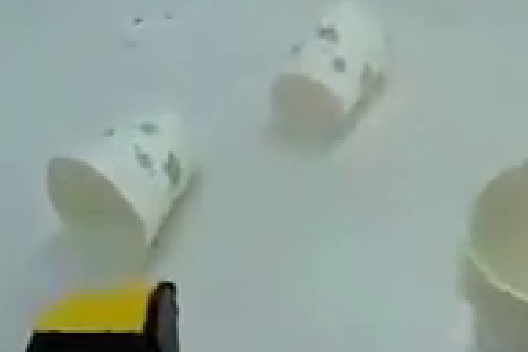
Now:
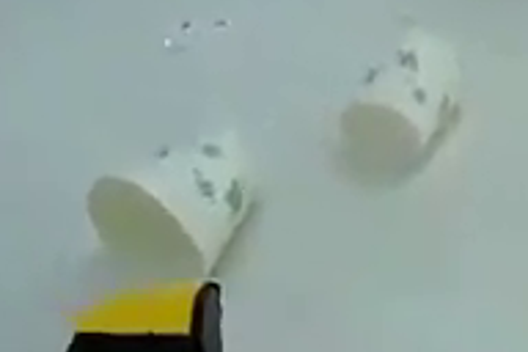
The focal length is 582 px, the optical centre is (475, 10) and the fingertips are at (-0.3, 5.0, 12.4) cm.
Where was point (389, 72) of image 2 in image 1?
[309, 45]
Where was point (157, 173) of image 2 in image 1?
[103, 151]
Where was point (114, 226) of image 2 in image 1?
[71, 207]
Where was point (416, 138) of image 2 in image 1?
[339, 107]
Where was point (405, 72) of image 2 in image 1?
[324, 44]
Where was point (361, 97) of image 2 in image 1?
[287, 70]
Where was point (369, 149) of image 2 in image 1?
[299, 119]
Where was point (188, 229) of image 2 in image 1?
[130, 200]
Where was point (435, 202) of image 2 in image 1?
[361, 164]
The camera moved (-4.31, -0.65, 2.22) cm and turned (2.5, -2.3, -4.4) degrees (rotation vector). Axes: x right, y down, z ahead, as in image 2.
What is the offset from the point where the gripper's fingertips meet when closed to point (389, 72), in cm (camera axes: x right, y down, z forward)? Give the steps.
Match in image 1: (309, 45)
Lens distortion: small
Without the rotation = (309, 45) rotated by (-2.5, 2.3, 4.4) degrees = (330, 58)
Disparity in x = 330 - 389 = -59 px
Pixels from centre = 330 - 475 = -145 px
Depth = (focal length * move right - pixels from centre * move ahead) / disparity = (582 * (-4.31) - (-145) * 2.22) / (-59) = (-2508.42 - (-321.9)) / (-59) = -2186.52 / (-59) = 37.1 cm
Right of the camera = (x - centre x) * depth / focal length = (389 - 475) * 37.1 / 582 = -5.5 cm
Down from the camera = (y - centre y) * depth / focal length = (72 - 10) * 37.1 / 582 = 4.0 cm
From the fingertips = (right, down, depth) - fingertips = (-5.5, 4.0, 37.1) - (-0.3, 5.0, 12.4) = (-5.2, -1.0, 24.7) cm
Between the fingers? no
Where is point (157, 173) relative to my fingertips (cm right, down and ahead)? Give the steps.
Match in image 1: (103, 151)
Lens distortion: too large to triangulate
Depth: about 23.9 cm
Right of the camera: about -15.1 cm
Down from the camera: about 7.7 cm
From the fingertips = (right, down, depth) - fingertips = (-15.1, 7.7, 23.9) - (-0.3, 5.0, 12.4) = (-14.8, 2.7, 11.5) cm
Between the fingers? no
